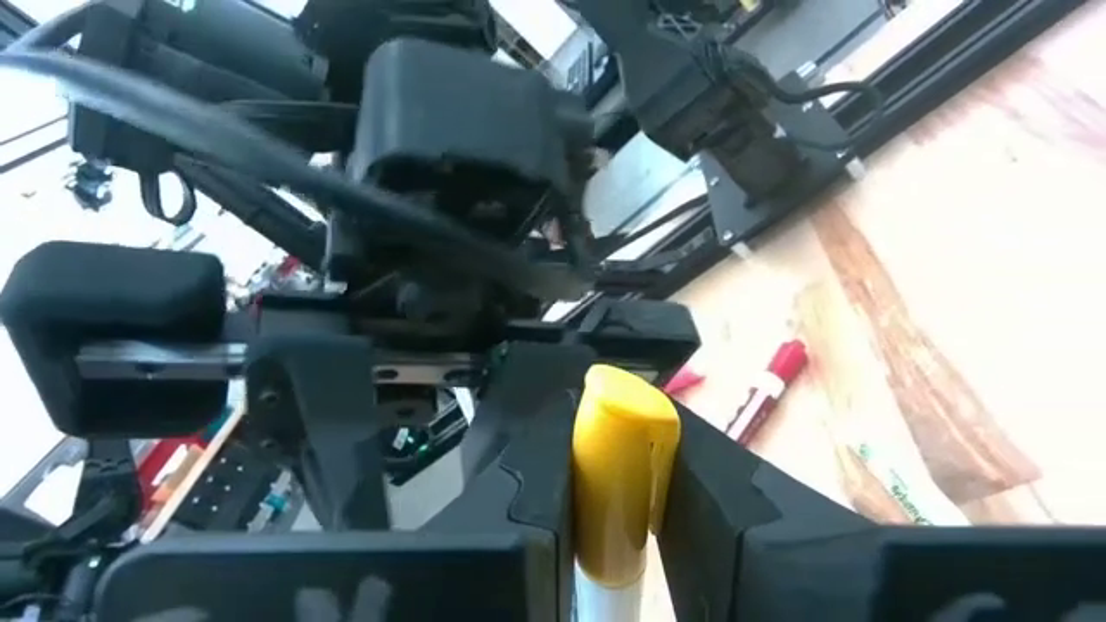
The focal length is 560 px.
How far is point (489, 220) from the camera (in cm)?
15.0
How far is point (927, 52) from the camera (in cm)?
43.2
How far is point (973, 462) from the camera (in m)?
0.251
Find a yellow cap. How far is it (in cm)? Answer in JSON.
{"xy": [628, 417], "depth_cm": 7.7}
